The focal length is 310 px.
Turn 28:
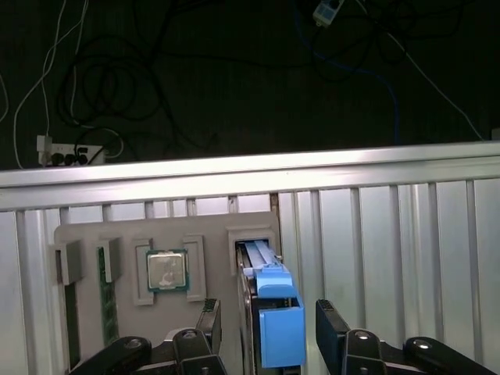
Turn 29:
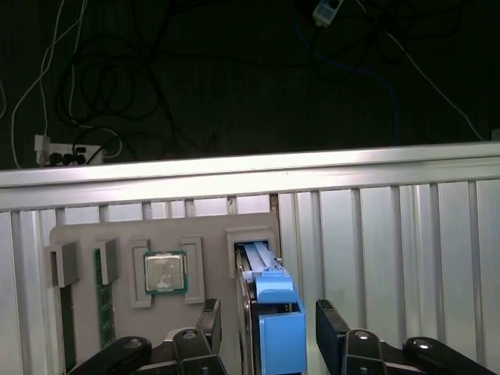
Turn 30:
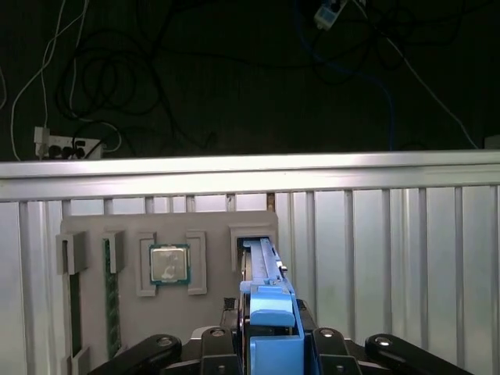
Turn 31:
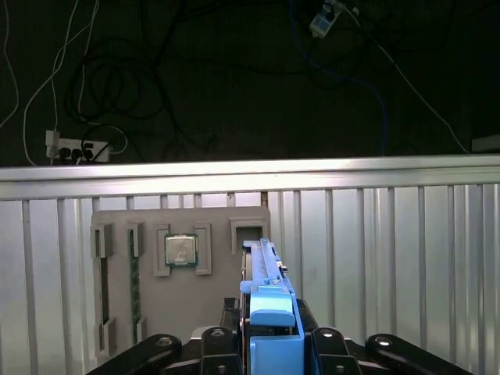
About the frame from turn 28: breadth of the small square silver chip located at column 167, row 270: 3.5 cm
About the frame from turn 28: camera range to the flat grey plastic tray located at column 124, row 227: 28.2 cm
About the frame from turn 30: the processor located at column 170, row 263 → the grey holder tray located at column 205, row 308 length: 5.7 cm
